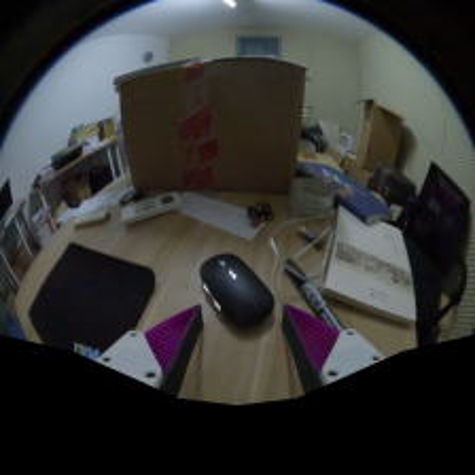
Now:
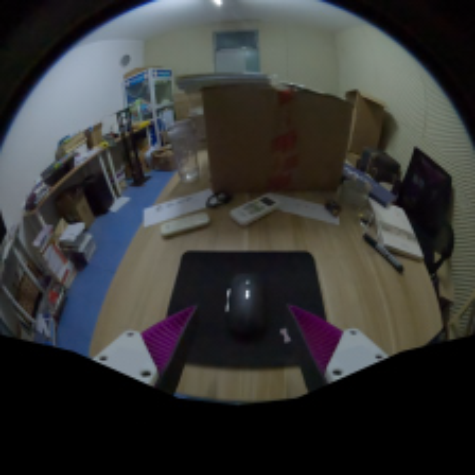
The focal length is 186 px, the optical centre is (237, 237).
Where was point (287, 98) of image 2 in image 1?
[196, 74]
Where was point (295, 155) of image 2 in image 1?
[213, 142]
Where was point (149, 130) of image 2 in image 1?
hidden
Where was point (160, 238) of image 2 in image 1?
[72, 228]
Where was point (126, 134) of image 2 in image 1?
hidden
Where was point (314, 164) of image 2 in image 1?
[244, 153]
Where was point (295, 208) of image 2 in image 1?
[200, 211]
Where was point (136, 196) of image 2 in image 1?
hidden
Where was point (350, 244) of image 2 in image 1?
hidden
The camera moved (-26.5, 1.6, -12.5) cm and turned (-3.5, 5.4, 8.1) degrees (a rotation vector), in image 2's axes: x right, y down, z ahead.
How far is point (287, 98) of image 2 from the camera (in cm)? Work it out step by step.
In image 1: (196, 74)
Lens distortion: too large to triangulate
Depth by eye ≈ 33.8 cm
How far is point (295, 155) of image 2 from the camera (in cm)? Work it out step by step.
In image 1: (213, 142)
Lens distortion: too large to triangulate
Depth by eye ≈ 44.7 cm
